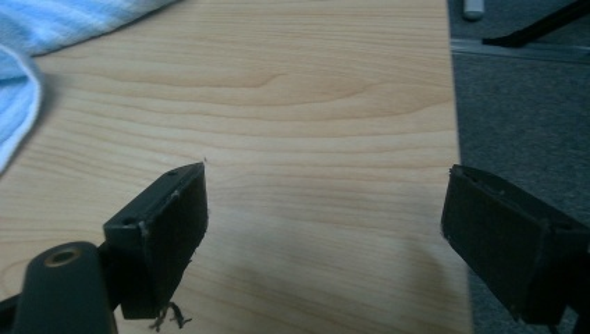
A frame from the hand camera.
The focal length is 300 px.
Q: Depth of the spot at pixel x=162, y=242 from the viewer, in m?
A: Around 0.068 meters.
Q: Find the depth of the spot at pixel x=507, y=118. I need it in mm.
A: Around 909 millimeters.
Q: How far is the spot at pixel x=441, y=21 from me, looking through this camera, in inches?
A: Around 7.4 inches.
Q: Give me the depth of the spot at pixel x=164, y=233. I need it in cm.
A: Around 7.0 centimeters.
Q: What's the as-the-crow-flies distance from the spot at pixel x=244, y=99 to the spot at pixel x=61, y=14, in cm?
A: Around 15.5 centimeters.
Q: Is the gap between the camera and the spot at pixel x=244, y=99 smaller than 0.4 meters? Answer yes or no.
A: Yes.
